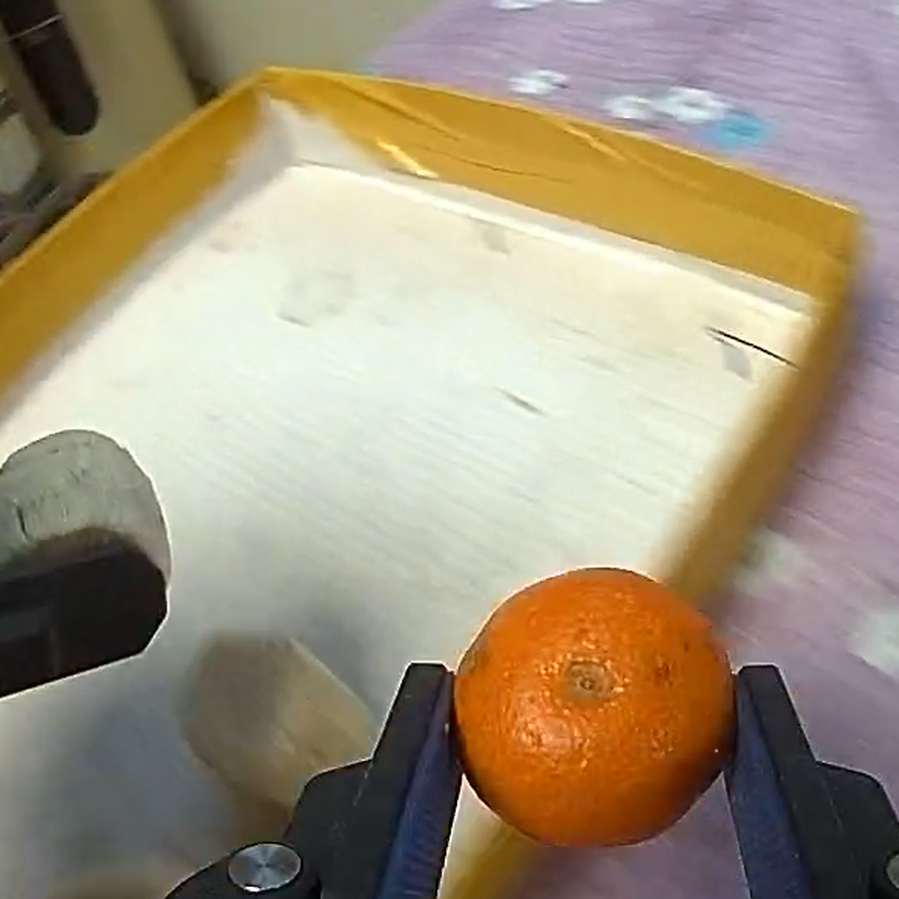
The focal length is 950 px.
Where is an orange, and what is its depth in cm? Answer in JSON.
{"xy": [594, 706], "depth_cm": 10.1}
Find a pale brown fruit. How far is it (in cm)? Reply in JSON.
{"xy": [269, 706], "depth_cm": 17.5}
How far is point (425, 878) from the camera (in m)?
0.088
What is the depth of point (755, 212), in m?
0.248
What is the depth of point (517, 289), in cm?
28.2
